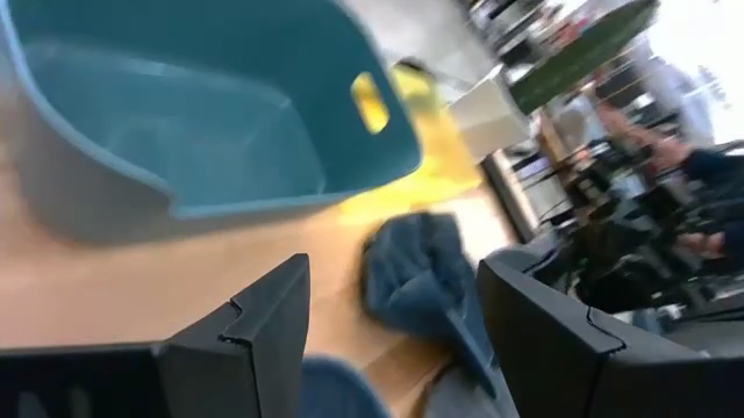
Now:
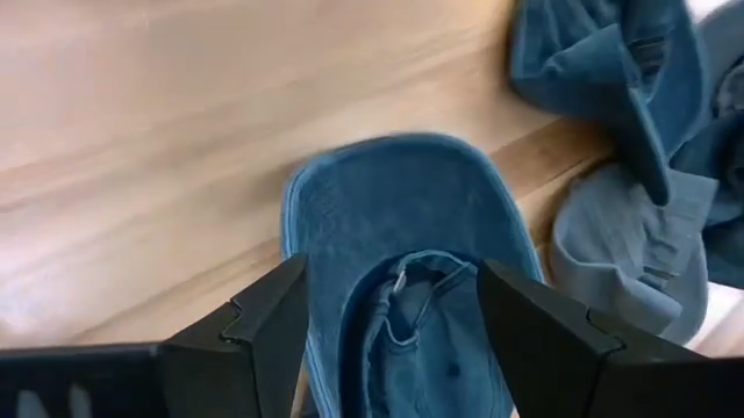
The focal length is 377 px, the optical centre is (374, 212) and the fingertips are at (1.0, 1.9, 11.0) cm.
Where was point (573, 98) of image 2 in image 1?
[413, 320]
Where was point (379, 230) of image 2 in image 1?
out of view
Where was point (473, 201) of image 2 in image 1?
[355, 410]
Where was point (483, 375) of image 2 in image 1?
out of view
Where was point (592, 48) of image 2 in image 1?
[417, 286]
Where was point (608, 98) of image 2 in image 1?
[436, 319]
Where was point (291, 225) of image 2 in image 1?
out of view
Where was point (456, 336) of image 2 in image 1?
out of view
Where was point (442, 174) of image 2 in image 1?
[325, 390]
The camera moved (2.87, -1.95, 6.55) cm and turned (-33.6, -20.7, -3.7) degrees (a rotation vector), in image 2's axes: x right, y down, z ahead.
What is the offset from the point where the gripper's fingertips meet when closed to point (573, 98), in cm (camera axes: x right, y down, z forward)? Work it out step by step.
In image 1: (413, 320)
Lens distortion: small
Without the rotation = (413, 320) rotated by (33.6, 20.7, 3.7) degrees = (567, 97)
Disparity in x = 567 - 573 = -6 px, too small to triangulate
Depth by eye ≈ 27.8 cm
Right of the camera ≈ 14.8 cm
Down from the camera ≈ -8.5 cm
From the fingertips = (right, down, depth) - fingertips = (14.8, -8.5, 27.8) - (1.0, 1.9, 11.0) = (13.8, -10.4, 16.8) cm
Between the fingers? no
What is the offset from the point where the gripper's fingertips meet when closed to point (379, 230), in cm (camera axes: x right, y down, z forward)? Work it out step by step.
In image 1: out of view, so can't triangulate
Depth by eye ≈ 23.7 cm
Right of the camera = (x - centre x) * depth / focal length = (379 - 374) * 23.7 / 377 = 0.3 cm
Down from the camera = (y - centre y) * depth / focal length = (230 - 212) * 23.7 / 377 = 1.1 cm
From the fingertips = (right, down, depth) - fingertips = (0.3, 1.1, 23.7) - (1.0, 1.9, 11.0) = (-0.7, -0.8, 12.7) cm
Between the fingers? no
